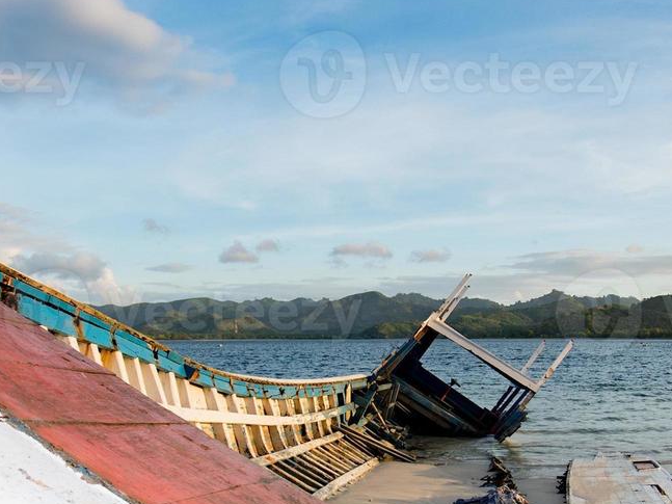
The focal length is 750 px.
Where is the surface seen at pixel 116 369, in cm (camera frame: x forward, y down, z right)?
(806, 129, -231)

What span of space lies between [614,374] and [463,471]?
137 feet

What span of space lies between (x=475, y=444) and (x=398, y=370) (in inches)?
124

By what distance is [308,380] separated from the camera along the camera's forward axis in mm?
16252

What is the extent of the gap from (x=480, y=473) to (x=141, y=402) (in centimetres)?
1365

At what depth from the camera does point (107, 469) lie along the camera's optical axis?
2906 millimetres

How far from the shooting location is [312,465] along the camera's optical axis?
552 inches

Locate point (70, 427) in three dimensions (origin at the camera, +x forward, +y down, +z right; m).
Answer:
(3.15, 0.75, -1.10)

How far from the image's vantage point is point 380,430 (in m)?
19.9

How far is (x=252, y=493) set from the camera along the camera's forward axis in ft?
11.9

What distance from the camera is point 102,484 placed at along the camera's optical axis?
2708mm

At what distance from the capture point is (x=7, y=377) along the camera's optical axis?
3329 mm

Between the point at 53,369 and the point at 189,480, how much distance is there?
3.56ft

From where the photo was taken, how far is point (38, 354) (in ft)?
13.5

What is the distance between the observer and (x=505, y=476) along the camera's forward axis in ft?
48.2

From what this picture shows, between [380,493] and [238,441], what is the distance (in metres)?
3.56

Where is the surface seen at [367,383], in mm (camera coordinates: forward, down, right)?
(20433, 3740, 899)
